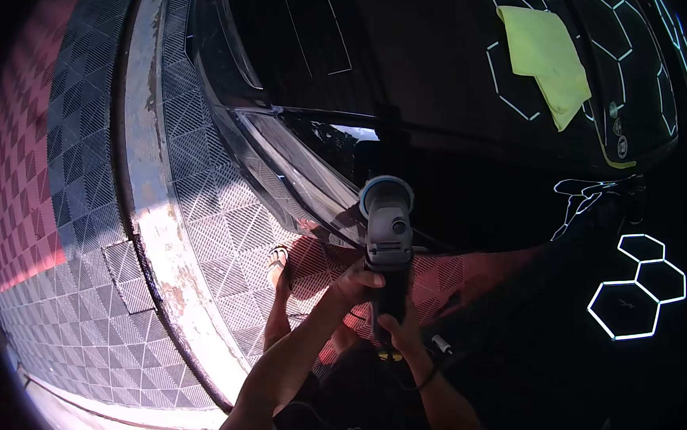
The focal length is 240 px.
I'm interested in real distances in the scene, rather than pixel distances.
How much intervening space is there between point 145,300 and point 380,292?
4.317ft

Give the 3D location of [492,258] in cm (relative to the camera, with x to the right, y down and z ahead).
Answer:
(105.3, 31.9, 147.1)

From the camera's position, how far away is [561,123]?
29.1 centimetres

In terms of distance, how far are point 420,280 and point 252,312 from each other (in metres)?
0.91

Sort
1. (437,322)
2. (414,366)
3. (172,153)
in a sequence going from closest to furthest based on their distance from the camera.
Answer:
(414,366)
(172,153)
(437,322)

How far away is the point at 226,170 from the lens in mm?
980

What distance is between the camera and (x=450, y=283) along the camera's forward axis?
1350 mm

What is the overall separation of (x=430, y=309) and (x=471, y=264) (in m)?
0.40

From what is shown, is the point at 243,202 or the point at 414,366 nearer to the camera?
the point at 414,366

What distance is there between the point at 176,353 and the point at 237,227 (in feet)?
3.09

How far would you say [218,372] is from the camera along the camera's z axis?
1098mm

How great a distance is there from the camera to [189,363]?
109.4cm

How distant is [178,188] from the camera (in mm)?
929

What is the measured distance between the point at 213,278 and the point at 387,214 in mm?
1039

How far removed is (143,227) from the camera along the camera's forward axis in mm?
921

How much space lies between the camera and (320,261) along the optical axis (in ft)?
3.73

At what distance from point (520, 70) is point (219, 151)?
1082mm

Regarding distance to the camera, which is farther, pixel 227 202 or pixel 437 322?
pixel 437 322

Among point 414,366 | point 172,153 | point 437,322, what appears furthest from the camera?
point 437,322

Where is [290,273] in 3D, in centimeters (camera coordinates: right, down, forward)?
(-24.7, 27.1, 108.6)

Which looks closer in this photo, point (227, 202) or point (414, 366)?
point (414, 366)

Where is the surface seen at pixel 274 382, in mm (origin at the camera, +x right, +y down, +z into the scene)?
(-108, 257, 298)

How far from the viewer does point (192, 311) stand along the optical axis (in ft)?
3.37
